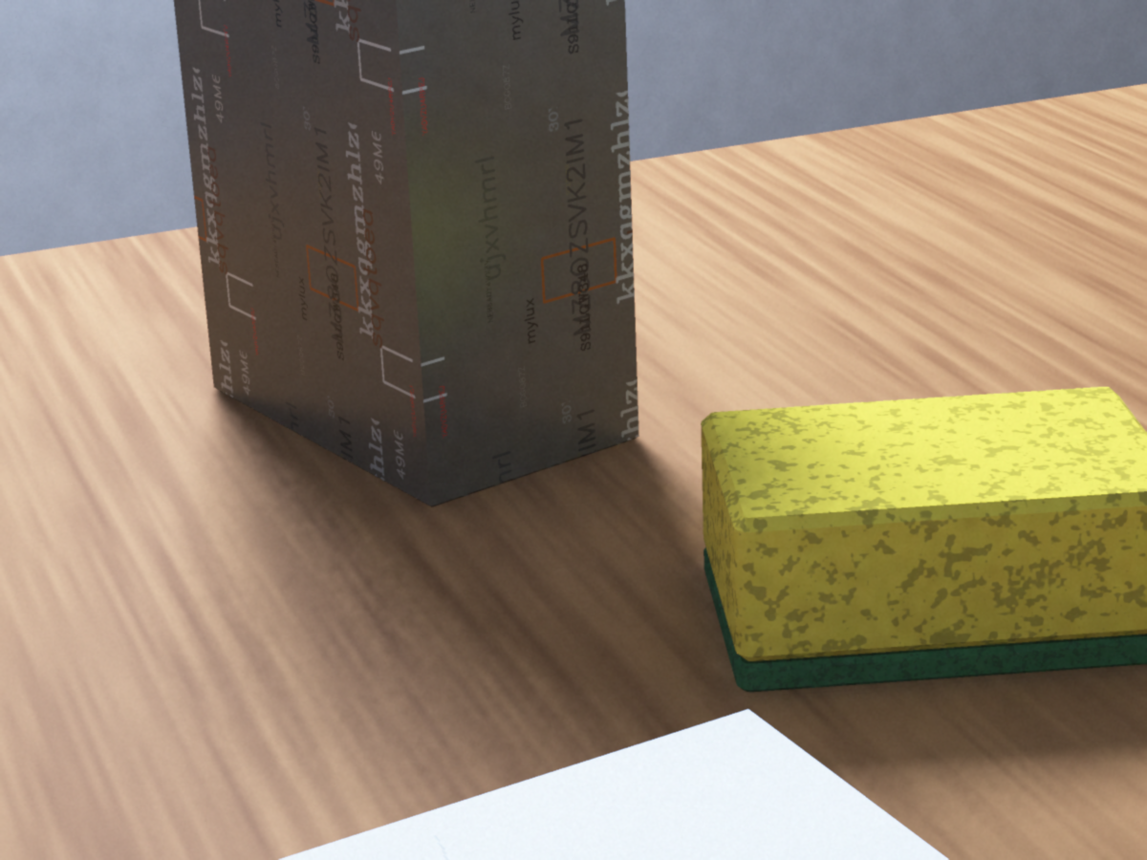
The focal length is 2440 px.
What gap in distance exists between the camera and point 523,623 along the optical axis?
19.19 inches

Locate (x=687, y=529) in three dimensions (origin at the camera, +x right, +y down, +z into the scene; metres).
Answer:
(0.025, 0.021, 0.525)

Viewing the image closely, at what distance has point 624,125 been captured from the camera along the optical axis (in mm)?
542

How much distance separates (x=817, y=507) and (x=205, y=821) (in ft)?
0.405

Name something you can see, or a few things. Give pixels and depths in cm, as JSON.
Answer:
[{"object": "sponge", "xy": [926, 538], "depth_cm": 44.7}]

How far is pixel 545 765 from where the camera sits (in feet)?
1.429

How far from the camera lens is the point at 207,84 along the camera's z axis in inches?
22.53

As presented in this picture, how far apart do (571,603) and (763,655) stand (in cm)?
5.5

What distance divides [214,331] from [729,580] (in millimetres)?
195

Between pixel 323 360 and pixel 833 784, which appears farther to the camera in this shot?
pixel 323 360

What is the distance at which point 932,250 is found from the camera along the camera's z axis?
691mm

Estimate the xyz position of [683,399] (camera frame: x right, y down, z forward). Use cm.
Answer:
(2.7, -0.7, 59.4)

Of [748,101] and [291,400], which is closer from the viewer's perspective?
[291,400]

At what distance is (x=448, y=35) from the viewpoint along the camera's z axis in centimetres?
50.7

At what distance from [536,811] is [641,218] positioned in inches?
15.55

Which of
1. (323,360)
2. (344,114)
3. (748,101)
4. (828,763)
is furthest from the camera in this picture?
(748,101)

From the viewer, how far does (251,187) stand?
0.568 metres

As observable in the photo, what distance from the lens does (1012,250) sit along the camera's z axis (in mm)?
688
